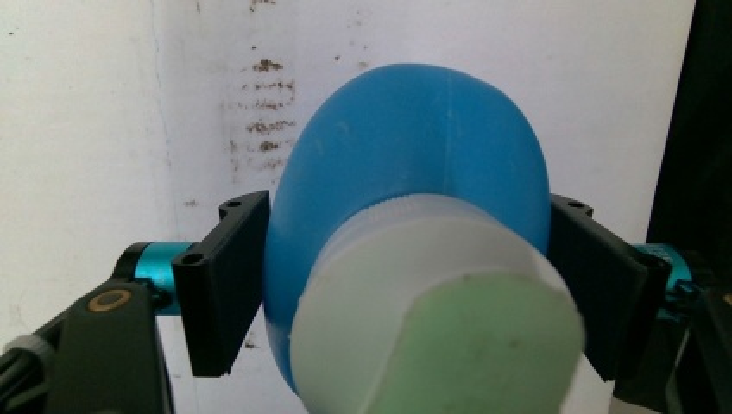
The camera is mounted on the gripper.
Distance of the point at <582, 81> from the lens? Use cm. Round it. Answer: 21 cm
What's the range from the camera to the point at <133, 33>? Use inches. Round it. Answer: 8 in
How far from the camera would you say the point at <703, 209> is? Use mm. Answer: 259 mm
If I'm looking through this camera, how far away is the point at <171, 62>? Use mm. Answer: 211 mm
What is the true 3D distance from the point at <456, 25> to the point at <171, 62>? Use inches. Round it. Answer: 6 in
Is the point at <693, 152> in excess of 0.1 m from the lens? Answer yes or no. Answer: Yes
